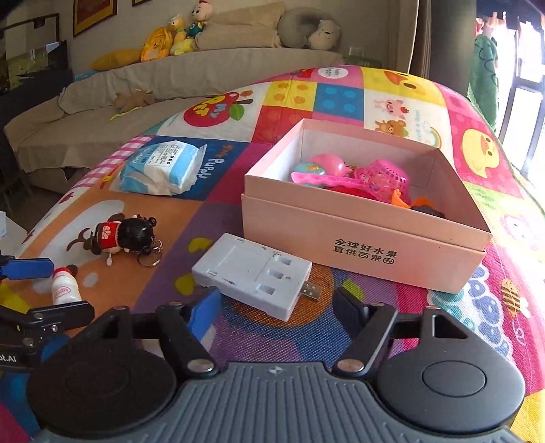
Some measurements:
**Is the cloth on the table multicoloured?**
Yes, the cloth has patches of many bright colours.

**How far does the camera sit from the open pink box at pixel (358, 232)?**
Estimated at 17.9 cm.

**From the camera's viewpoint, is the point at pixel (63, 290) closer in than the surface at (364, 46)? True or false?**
True

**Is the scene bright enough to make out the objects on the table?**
Yes, the scene is well lit and the objects on the table are easy to see.

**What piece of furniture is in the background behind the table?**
A sofa

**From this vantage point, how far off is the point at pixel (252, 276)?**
17.7 cm from the camera.

